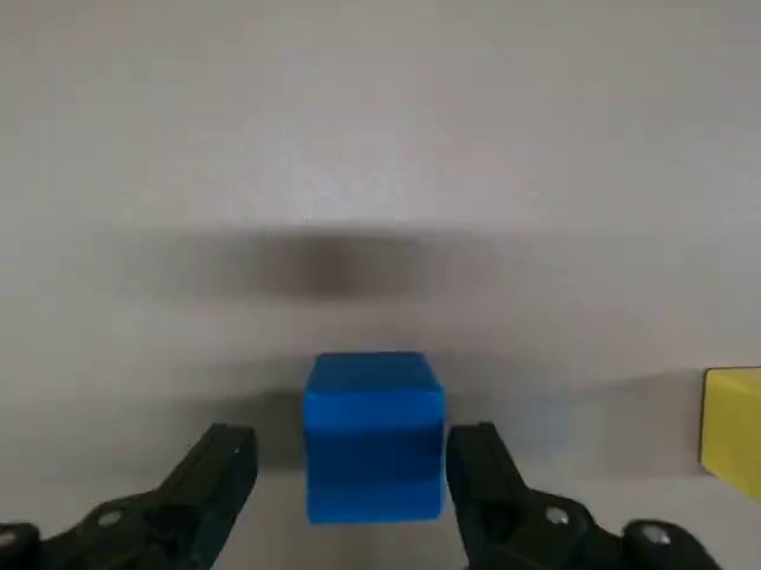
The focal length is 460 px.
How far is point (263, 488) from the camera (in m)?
0.208
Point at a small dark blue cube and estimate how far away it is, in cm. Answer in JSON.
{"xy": [375, 432], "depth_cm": 15.7}
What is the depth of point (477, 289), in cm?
20.4
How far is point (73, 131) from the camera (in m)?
0.184
